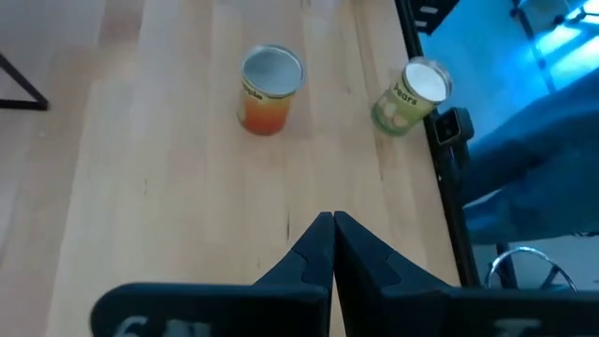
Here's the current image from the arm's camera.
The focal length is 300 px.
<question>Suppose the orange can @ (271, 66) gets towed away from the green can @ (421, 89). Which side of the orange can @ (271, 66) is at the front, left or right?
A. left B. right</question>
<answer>A. left</answer>
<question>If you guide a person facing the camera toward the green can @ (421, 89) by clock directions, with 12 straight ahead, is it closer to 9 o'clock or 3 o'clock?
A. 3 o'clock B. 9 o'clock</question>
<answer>B. 9 o'clock</answer>
